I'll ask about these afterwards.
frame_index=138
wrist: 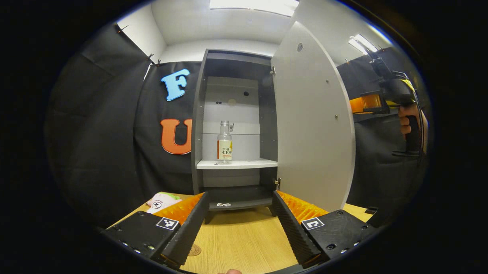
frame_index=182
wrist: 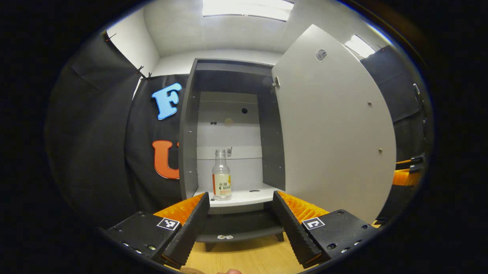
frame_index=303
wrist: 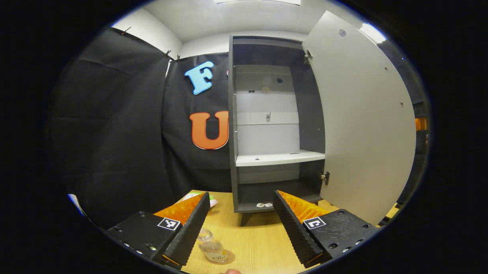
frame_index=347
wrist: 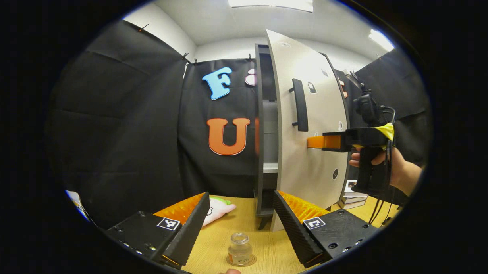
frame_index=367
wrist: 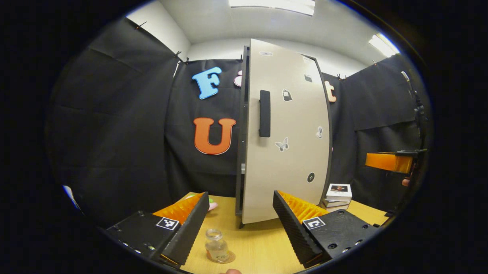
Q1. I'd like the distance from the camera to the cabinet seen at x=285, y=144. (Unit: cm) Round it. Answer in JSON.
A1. {"estimate_cm": 34}

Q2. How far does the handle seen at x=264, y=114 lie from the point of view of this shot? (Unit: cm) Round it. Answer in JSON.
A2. {"estimate_cm": 32}

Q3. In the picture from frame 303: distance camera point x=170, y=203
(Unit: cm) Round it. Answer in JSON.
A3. {"estimate_cm": 76}

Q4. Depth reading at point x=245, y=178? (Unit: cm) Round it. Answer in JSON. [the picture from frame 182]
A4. {"estimate_cm": 62}

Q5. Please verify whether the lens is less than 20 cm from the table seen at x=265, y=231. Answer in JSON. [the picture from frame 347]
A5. {"estimate": false}

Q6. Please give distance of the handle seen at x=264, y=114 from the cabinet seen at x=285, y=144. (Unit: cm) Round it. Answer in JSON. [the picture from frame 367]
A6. {"estimate_cm": 11}

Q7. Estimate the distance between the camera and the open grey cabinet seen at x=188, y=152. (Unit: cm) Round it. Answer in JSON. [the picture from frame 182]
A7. {"estimate_cm": 40}

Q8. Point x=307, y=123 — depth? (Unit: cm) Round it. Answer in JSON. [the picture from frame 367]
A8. {"estimate_cm": 38}

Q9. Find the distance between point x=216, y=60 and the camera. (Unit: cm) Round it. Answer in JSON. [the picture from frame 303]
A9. {"estimate_cm": 88}

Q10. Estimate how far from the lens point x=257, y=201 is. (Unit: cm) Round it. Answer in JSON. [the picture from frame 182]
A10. {"estimate_cm": 36}

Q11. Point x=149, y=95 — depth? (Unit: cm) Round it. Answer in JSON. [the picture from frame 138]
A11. {"estimate_cm": 78}

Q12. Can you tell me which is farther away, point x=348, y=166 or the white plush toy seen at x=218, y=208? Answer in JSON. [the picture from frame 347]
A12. {"estimate": "white plush toy seen at x=218, y=208"}

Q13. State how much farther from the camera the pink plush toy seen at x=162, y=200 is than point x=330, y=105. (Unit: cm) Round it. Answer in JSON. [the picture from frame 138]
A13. {"estimate_cm": 21}

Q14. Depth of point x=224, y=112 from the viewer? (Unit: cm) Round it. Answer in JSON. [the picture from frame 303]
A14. {"estimate_cm": 84}

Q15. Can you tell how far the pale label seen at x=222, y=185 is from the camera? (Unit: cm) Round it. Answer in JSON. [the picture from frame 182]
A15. {"estimate_cm": 37}

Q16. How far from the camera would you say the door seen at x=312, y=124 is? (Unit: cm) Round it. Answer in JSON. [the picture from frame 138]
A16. {"estimate_cm": 33}

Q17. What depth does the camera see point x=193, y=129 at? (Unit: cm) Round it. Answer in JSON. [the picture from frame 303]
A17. {"estimate_cm": 84}

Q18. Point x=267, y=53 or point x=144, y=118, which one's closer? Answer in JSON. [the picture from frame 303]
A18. {"estimate": "point x=267, y=53"}

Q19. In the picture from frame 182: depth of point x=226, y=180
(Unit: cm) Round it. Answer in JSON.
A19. {"estimate_cm": 38}

